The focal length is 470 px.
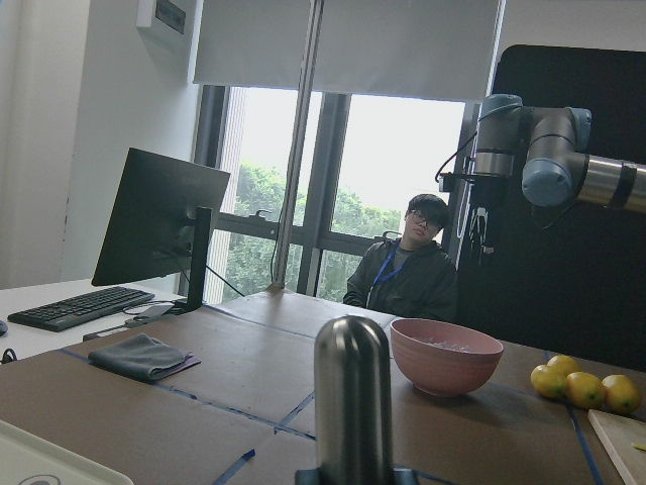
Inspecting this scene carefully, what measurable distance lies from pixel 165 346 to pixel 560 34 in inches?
91.81

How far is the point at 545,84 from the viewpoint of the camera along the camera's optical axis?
2.144m

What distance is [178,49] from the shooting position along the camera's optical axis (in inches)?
106.81

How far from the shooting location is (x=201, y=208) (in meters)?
1.256

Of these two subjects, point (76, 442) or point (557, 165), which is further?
point (557, 165)

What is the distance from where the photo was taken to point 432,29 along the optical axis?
241.2 cm

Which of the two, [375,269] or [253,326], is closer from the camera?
[253,326]

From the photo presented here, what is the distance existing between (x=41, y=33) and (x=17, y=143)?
0.522m

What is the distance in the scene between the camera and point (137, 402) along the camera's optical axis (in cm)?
62.0

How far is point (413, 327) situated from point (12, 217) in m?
2.168

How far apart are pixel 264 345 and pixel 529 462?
0.506 m

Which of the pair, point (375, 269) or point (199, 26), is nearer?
point (375, 269)

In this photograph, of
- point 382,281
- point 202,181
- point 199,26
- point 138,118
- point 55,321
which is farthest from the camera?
point 199,26

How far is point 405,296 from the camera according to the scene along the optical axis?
7.090 feet

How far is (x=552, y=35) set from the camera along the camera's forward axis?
2253mm

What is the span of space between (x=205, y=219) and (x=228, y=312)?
283 mm

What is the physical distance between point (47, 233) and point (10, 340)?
137.5 centimetres

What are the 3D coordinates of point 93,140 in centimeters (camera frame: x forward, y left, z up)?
(225.4, 110.6, 50.1)

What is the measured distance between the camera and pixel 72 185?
7.159 feet

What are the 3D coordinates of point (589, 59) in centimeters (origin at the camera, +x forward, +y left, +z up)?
(209.9, -119.6, 83.6)

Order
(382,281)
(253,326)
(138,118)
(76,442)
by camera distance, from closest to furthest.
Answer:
(76,442) → (253,326) → (382,281) → (138,118)

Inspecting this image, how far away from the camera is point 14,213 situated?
2258 mm

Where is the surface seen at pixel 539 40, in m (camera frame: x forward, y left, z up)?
(2.270, -1.047, 0.991)
